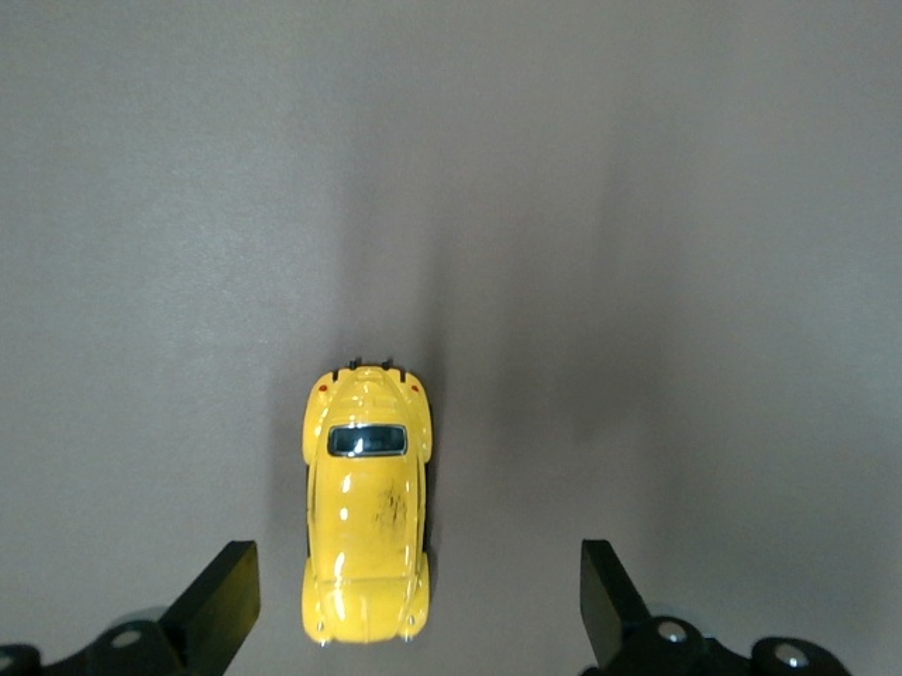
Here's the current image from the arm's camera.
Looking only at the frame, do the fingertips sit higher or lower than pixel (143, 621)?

Higher

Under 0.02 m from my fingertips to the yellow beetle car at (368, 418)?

Nope

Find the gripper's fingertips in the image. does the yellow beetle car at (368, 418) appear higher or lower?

Higher

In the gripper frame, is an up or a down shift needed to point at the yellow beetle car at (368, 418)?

Up

